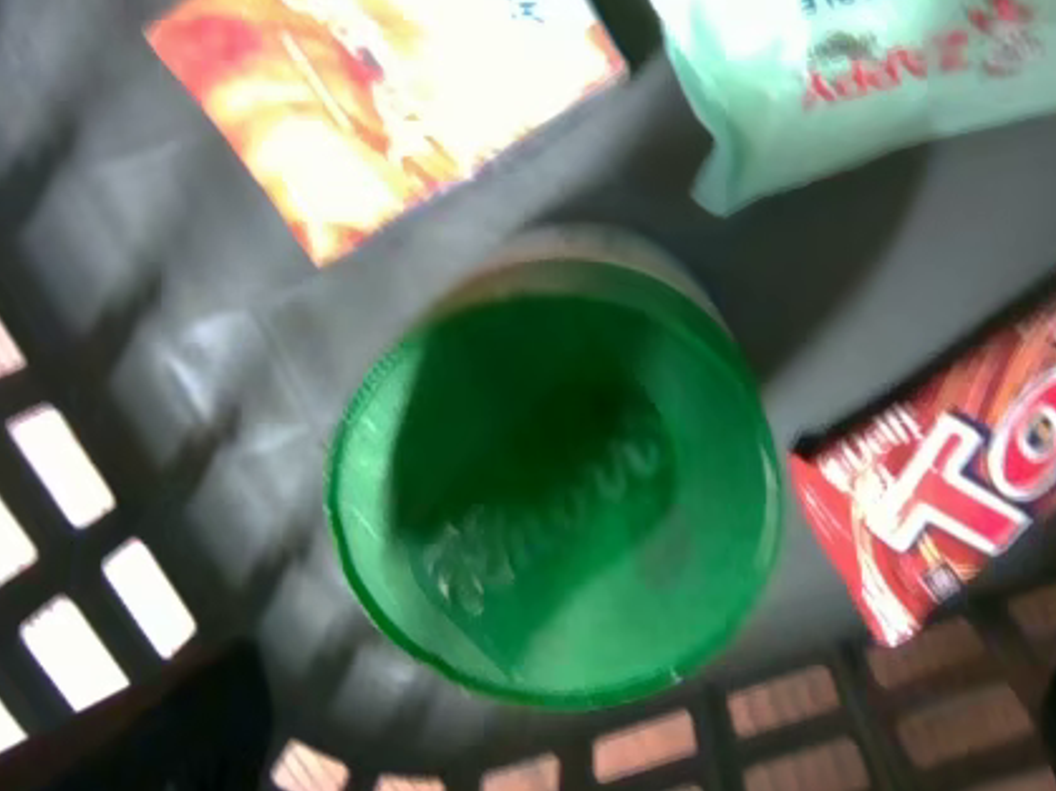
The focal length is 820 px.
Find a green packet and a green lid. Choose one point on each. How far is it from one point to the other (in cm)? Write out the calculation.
Green packet: at (860, 49), depth ≈ 15.6 cm
Green lid: at (553, 489), depth ≈ 11.6 cm
Difference across the image ≈ 9.6 cm
Depth difference = 15.6 − 11.6 = 4.0 cm
Distance = √(difference across the image² + depth difference²) = √(9.6² + 4.0²) = 10.4 cm
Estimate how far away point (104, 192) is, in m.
0.180
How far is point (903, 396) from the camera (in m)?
0.197
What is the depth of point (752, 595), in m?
0.120
